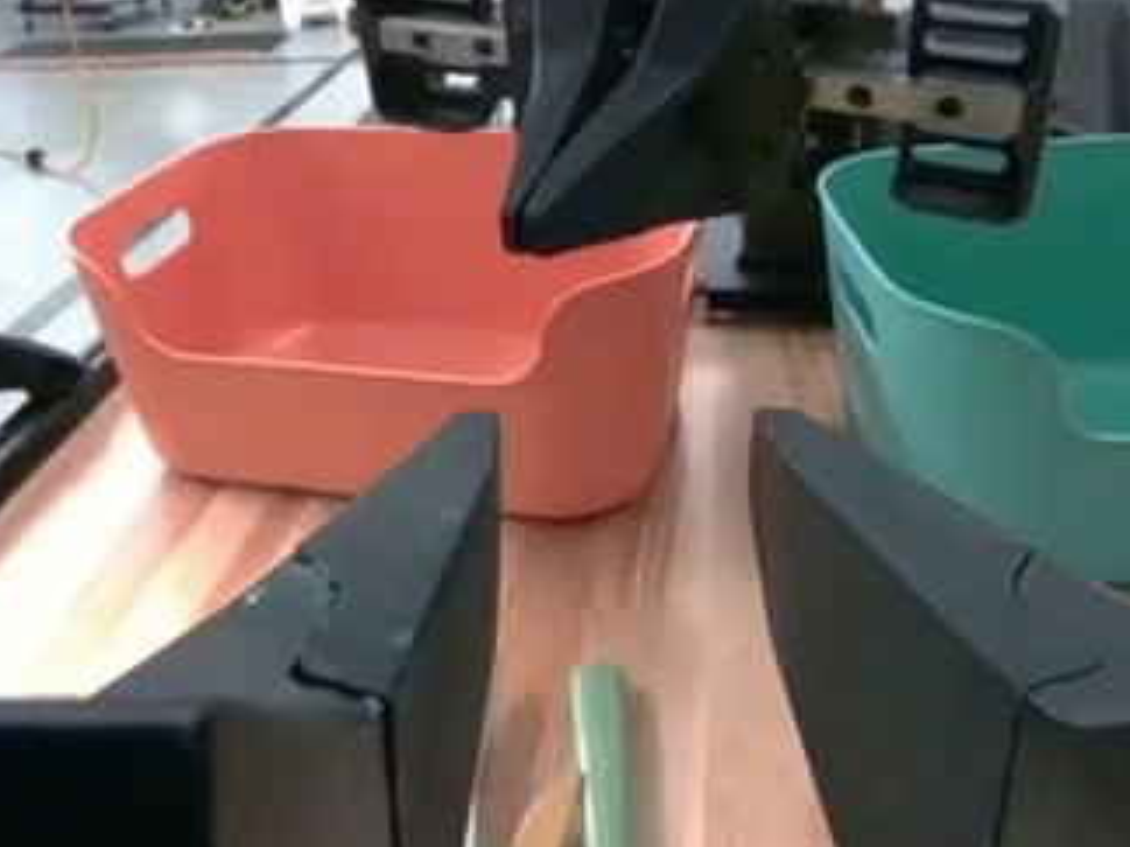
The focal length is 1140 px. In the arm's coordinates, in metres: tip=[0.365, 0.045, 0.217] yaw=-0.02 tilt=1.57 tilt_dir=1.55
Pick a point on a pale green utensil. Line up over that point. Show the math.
Pale green utensil: at (599, 768)
Going straight down, the gripper lands: below the picture
Error right in the picture ≈ -0.003 m
Error up in the picture ≈ 0.186 m
Picture right, in the arm's axes = (cos(yaw), sin(yaw)) = (cos(-0.02), sin(-0.02)) = (1.000, -0.020)
Picture up, in the arm's axes = (-sin(yaw), cos(yaw)) = (0.020, 1.000)
Move = error right · picture right + error up · picture up = -0.003 · (1.000, -0.020) + 0.186 · (0.020, 1.000) = (0.001, 0.186) m
New position = tip + move = (0.365, 0.045) + (0.001, 0.186) = (0.366, 0.231) m
Length of the move = √(0.001² + 0.186²) = 0.186 m
Lined up before moving (within 0.02 m)? 0.186 ≥ 0.02, so no
